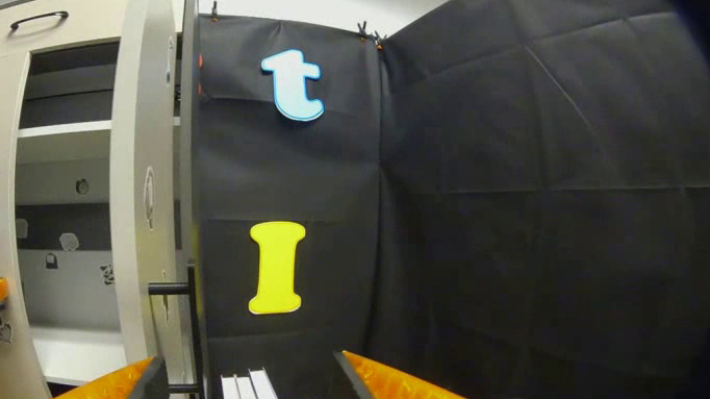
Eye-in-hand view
greater camera distance (the cabinet at (53,25), pixel (283,93)): pixel (283,93)
depth of pixel (387,90): 1133 mm
farther from camera (pixel (43,185) vs pixel (24,38)): pixel (43,185)
camera range to pixel (290,214): 953 mm
